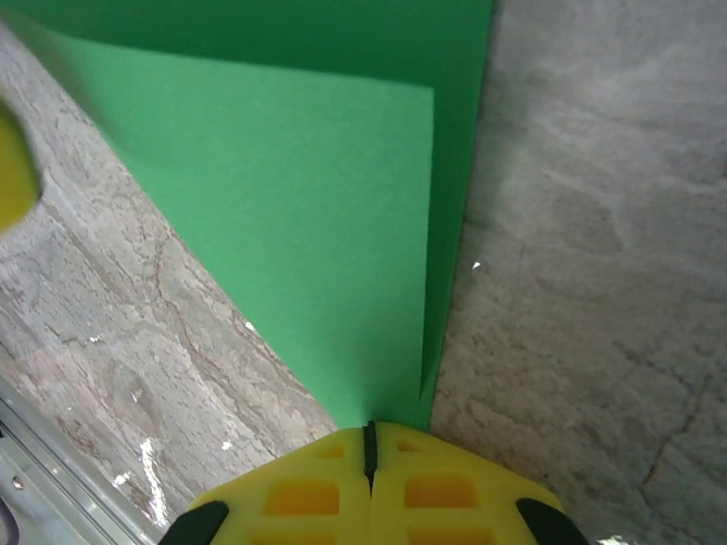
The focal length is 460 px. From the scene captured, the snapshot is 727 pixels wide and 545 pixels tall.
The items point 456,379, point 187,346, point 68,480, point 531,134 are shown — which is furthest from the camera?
point 68,480

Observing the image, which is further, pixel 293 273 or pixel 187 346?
pixel 187 346

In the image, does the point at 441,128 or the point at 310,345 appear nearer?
the point at 441,128

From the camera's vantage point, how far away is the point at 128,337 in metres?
0.144

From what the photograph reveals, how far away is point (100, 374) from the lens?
0.553ft

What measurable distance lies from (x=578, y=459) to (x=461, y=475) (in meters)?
0.018

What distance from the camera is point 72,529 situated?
0.280 meters

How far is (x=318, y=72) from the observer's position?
6.8 centimetres

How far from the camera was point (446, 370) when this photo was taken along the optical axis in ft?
0.258

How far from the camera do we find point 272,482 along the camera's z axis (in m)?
0.069

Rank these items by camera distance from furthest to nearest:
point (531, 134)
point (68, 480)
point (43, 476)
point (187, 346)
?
point (43, 476) → point (68, 480) → point (187, 346) → point (531, 134)

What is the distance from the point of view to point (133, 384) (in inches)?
6.09

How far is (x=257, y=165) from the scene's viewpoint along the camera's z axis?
0.259 feet

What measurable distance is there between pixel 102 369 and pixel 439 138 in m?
0.154

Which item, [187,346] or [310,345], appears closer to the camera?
[310,345]

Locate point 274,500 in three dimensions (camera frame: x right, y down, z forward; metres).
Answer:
(-0.013, 0.034, 0.069)

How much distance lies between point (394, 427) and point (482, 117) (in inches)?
2.31

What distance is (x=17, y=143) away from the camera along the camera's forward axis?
0.204 feet

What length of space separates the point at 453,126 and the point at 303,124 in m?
0.024

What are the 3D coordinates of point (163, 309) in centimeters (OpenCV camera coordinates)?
(-5.4, 1.0, 12.6)

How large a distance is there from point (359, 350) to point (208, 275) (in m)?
0.044

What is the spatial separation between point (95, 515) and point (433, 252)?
0.266m

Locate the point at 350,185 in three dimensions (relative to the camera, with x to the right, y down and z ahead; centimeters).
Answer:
(-0.2, -1.3, 7.2)
